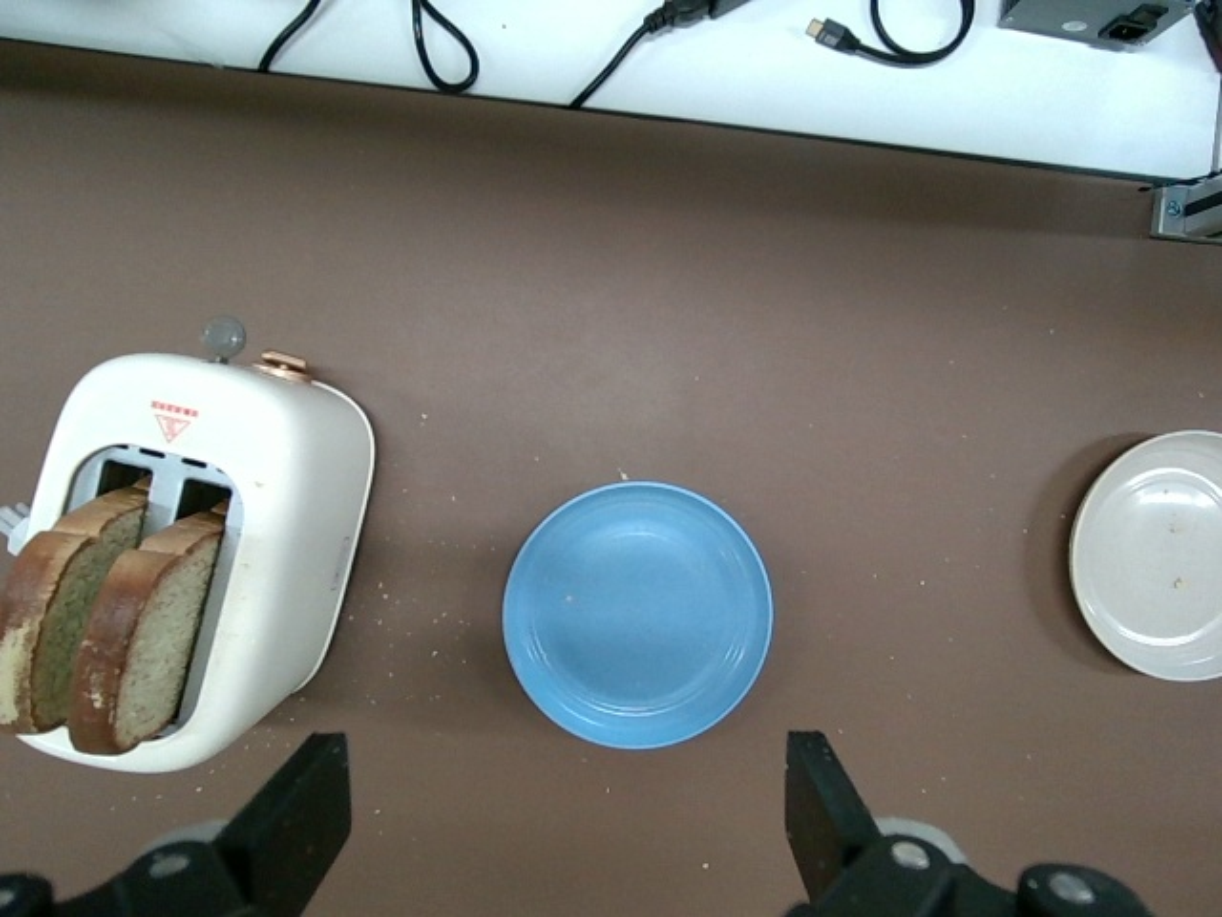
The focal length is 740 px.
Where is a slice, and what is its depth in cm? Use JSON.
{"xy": [134, 660], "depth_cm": 32.9}
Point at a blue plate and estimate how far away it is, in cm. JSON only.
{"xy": [638, 597], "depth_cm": 56.2}
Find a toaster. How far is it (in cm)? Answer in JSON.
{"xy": [260, 438], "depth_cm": 38.6}
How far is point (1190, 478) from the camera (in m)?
0.592
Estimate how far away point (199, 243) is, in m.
0.534
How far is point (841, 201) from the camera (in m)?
0.571
